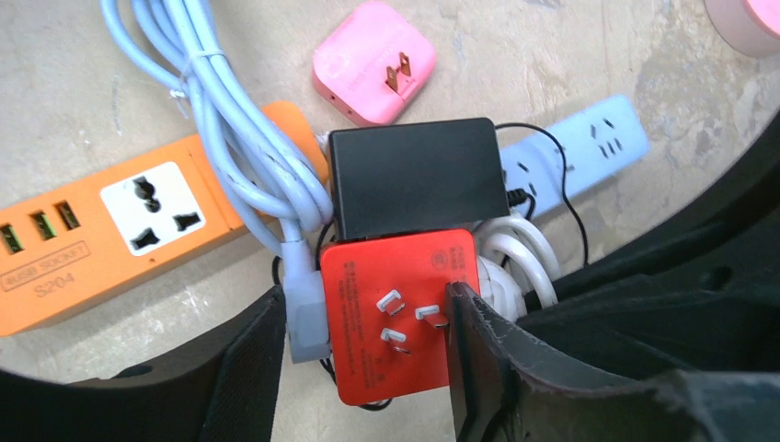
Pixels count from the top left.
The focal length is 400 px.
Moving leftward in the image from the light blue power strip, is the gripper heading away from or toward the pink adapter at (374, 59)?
Toward
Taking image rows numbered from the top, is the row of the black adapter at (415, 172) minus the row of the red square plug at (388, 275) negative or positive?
Negative
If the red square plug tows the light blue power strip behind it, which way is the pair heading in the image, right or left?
Left
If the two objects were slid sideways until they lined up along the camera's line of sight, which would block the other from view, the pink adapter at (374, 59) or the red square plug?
The red square plug
